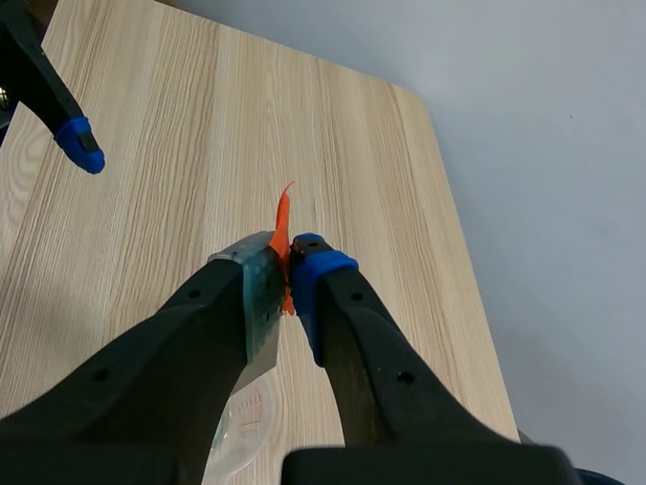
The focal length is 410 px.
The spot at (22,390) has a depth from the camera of 12.8 in.
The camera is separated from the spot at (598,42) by 22.6 in.
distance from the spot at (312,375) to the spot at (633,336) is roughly 30.5 in
